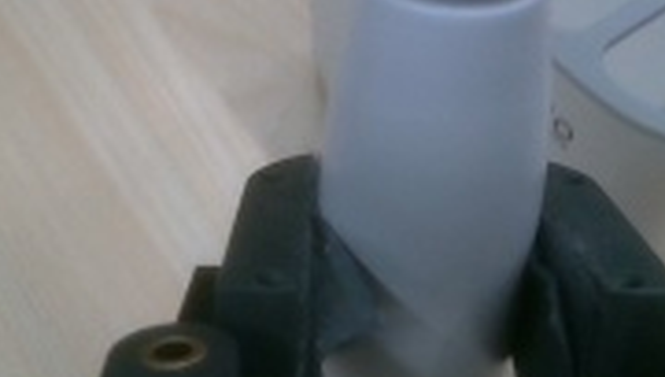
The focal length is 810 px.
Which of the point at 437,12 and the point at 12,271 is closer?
the point at 437,12

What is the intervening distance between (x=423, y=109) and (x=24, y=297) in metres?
0.22

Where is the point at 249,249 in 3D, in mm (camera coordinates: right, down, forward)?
(-8, 6, 80)

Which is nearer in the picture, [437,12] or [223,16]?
[437,12]

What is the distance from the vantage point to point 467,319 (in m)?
0.09

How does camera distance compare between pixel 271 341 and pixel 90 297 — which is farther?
pixel 90 297

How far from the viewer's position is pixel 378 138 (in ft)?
0.27

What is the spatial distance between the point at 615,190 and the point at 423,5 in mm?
124

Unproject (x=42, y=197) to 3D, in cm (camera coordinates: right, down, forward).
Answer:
(-10.1, 0.3, 28.0)

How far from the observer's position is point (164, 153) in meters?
0.29

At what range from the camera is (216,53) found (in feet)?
1.02

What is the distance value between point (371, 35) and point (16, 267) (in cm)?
22.2

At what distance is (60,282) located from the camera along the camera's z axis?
264mm

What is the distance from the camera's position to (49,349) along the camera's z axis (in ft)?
0.83

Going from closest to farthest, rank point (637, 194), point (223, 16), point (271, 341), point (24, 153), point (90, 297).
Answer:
point (271, 341), point (637, 194), point (90, 297), point (24, 153), point (223, 16)

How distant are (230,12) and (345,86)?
0.25m

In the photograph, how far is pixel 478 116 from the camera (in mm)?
78

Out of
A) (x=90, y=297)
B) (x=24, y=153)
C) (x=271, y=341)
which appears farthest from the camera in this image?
(x=24, y=153)

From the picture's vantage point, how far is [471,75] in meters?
0.08

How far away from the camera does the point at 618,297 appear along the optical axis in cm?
7.3

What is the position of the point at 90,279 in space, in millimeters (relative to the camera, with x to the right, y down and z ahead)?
(-79, 30, 265)

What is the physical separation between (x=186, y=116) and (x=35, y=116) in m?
0.06
